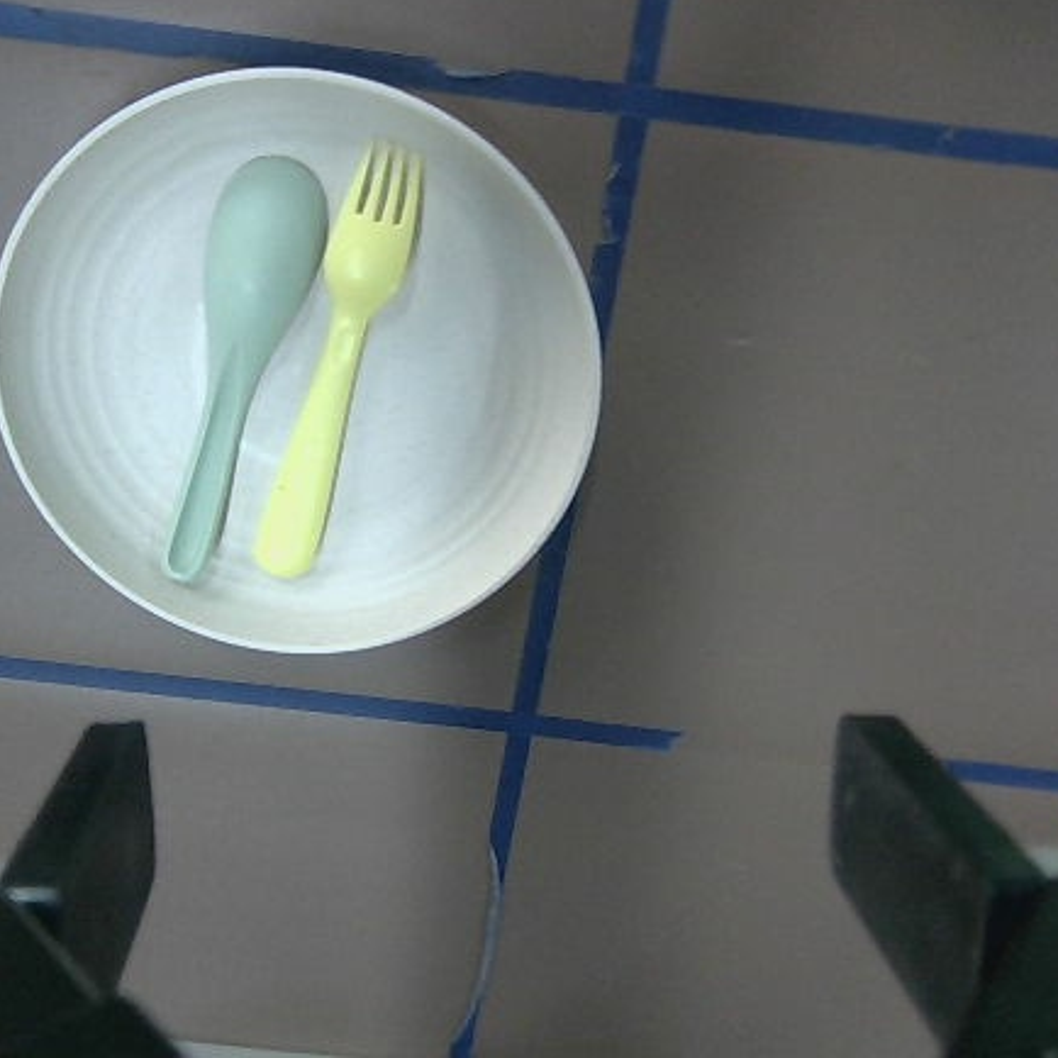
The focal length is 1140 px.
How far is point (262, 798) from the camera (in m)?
0.467
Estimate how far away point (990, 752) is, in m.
0.453
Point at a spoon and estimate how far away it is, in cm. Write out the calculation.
Pixel: (271, 210)
Opposite edges: (199, 575), (283, 157)
Apparent span = sqrt((283 - 199)^2 + (575 - 157)^2) = 426 px
Physical span ≈ 14.8 cm
Depth = focal length * physical span / apparent span = 1140 * 14.8 / 426 = 39.6 cm
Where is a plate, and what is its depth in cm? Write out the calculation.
Pixel: (476, 393)
Opposite edges: (293, 69), (293, 652)
Apparent span = 652 - 69 = 583 px
Physical span ≈ 19.9 cm
Depth = focal length * physical span / apparent span = 1140 * 19.9 / 583 = 38.9 cm
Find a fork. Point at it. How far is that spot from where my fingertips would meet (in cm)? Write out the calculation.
Where the fingertips would meet: at (489, 745), depth ≈ 15.9 cm
Fork: at (369, 252), depth ≈ 36.5 cm
Forward = object depth - fingertip depth = 36.5 - 15.9 = 20.6 cm
Right of the fingertips ≈ -2.4 cm
Down from the fingertips ≈ -10.8 cm
Distance = sqrt(forward^2 + right^2 + down^2) = sqrt(20.6^2 + (-2.4)^2 + (-10.8)^2) = 23.4 cm
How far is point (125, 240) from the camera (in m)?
0.377
